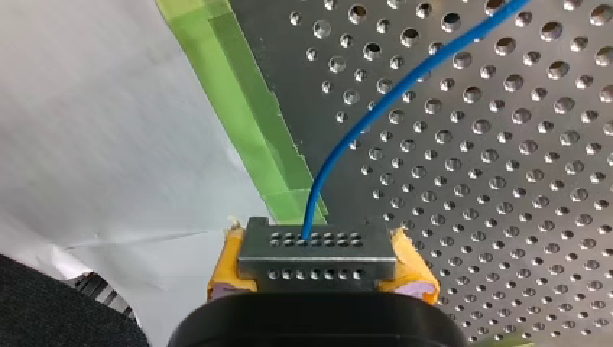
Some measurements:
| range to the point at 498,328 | 33.9cm |
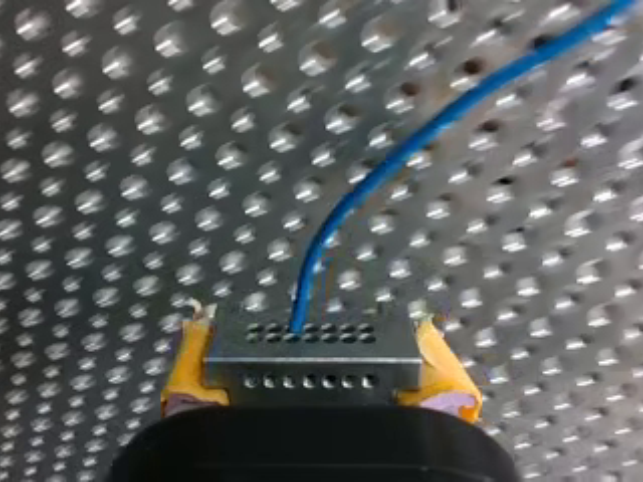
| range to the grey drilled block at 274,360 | 11.0cm |
